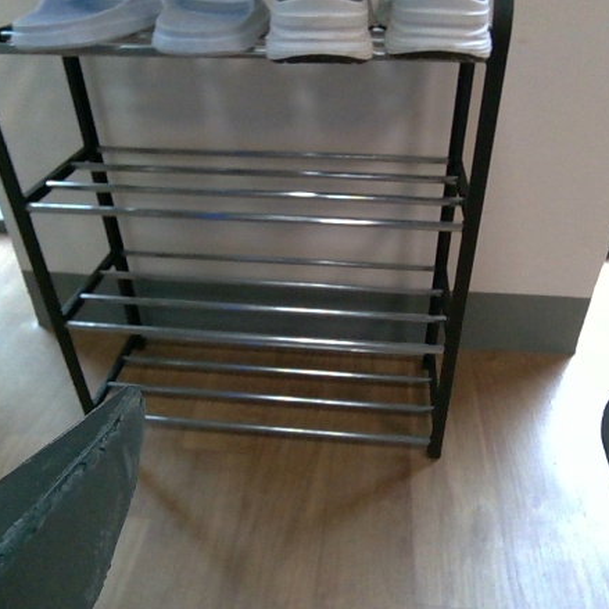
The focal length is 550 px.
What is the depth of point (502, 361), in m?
0.889
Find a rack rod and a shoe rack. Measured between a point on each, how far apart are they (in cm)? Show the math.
Rack rod: at (182, 393), depth ≈ 80.4 cm
Shoe rack: at (389, 376), depth ≈ 82.4 cm
Offset in the image plane ≈ 30.4 cm
Depth offset = 82.4 - 80.4 = 2.0 cm
Distance = √(offset in the image plane² + depth offset²) = √(30.4² + 2.0²) = 30.5 cm
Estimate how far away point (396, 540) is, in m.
0.633
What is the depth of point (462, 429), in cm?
77.2
